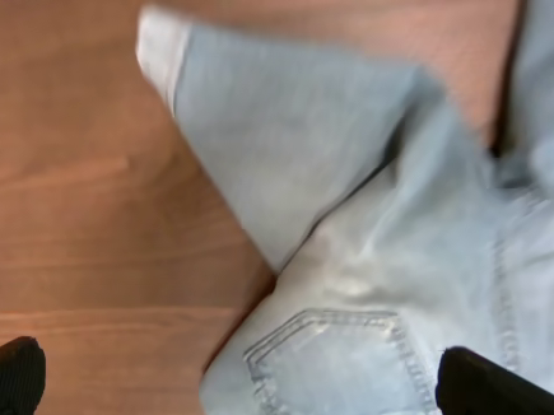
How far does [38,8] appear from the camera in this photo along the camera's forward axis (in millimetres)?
298

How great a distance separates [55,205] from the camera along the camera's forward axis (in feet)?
1.052

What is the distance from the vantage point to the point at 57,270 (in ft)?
1.079

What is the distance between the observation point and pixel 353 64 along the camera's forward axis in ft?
0.976

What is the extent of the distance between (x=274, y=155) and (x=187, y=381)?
0.200 metres

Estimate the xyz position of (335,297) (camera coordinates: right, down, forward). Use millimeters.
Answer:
(45, 70, 324)

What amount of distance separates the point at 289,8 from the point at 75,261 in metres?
0.256

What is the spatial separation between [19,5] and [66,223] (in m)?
0.169

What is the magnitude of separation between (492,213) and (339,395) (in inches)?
7.20

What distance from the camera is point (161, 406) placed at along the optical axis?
34.4 centimetres

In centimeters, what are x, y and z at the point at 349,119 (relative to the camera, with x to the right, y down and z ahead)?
(5.1, -6.3, 30.3)

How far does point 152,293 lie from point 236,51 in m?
0.199

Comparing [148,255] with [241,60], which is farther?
[148,255]

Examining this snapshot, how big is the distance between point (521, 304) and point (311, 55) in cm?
24.0

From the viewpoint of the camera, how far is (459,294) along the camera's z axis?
1.050 feet

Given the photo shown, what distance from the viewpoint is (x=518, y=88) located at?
11.67 inches

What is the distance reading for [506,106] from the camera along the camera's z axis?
299 mm

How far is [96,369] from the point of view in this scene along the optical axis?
0.341 meters

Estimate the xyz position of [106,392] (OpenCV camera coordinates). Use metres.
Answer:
(-0.148, 0.161, 0.344)

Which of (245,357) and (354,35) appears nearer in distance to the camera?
(354,35)
